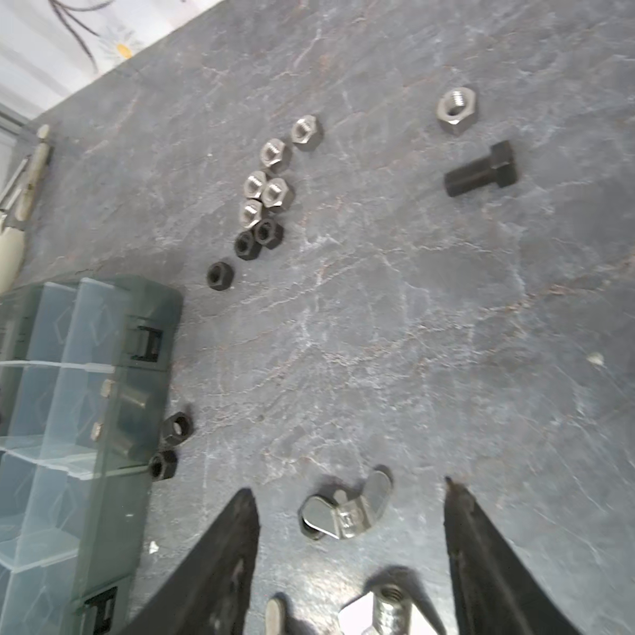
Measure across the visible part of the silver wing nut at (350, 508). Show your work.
Actual size ~ 5.5 cm
Edges: (305, 528), (391, 492)
Size in pixels = sqrt((391 - 305)**2 + (528 - 492)**2) = 93 px
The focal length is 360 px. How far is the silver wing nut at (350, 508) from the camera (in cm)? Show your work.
Distance from the camera = focal length * actual size / size in pixels = 360 * 5.5 / 93 = 21.3 cm
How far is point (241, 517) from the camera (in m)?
0.09
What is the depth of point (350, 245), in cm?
26.4
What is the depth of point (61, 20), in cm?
49.1
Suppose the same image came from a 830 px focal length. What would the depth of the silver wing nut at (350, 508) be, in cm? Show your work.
Distance from the camera = focal length * actual size / size in pixels = 830 * 5.5 / 93 = 49.1 cm
